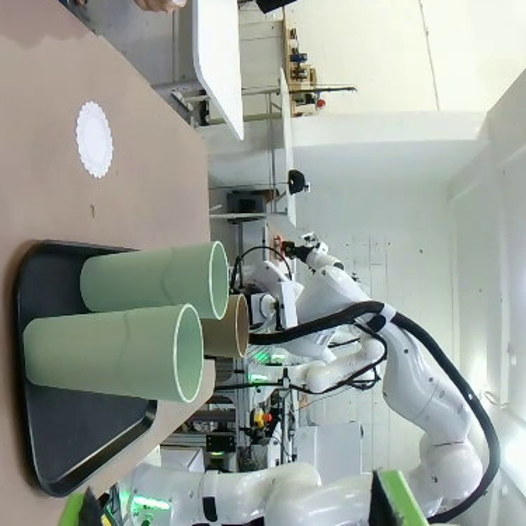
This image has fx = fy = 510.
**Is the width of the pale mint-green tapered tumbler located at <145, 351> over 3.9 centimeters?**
yes

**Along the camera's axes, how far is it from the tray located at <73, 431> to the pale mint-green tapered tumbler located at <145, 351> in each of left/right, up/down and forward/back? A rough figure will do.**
11 centimeters right / 10 centimeters up / 13 centimeters back

